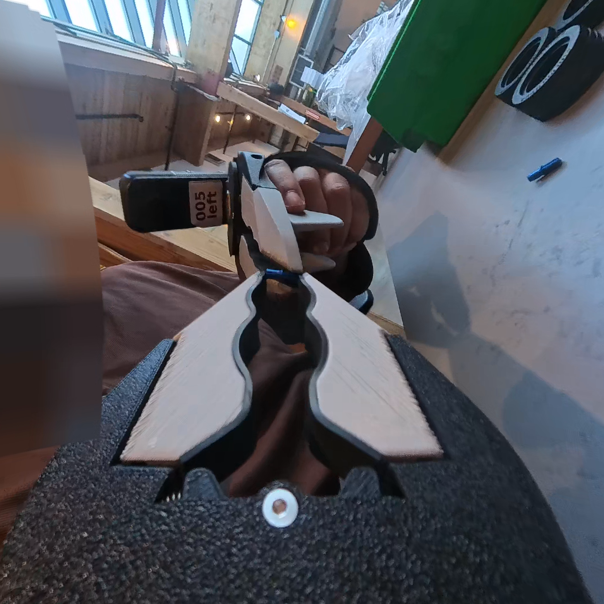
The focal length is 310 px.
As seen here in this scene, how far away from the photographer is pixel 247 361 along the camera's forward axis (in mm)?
104

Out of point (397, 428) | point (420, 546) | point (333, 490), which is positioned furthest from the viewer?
point (333, 490)

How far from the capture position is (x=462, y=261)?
23.2cm

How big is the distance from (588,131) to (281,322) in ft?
0.860

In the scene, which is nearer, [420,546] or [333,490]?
[420,546]

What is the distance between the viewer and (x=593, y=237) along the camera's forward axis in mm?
144

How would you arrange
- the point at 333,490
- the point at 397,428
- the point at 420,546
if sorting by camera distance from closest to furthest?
the point at 420,546, the point at 397,428, the point at 333,490

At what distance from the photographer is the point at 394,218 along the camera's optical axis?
0.445m

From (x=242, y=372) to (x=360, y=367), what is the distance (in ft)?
0.105

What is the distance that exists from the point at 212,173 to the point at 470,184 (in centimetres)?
21.8

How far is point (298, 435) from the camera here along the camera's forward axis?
0.875 feet

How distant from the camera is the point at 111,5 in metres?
4.200

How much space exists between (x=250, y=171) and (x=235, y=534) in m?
0.183

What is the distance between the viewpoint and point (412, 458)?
0.064 metres

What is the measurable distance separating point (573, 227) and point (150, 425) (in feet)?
0.637

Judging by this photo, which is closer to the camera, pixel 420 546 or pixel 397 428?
pixel 420 546

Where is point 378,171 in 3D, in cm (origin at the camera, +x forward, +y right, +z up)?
(71.1, 16.4, 28.7)

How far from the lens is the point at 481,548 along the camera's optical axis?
4.8 cm

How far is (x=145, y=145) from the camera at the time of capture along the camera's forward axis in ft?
15.010

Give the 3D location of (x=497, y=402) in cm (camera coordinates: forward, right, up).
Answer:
(14.8, 8.9, -4.6)

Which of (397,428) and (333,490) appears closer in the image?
(397,428)

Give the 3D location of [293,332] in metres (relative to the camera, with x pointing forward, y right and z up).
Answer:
(0.336, -0.011, -0.034)

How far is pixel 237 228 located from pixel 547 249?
7.44 inches
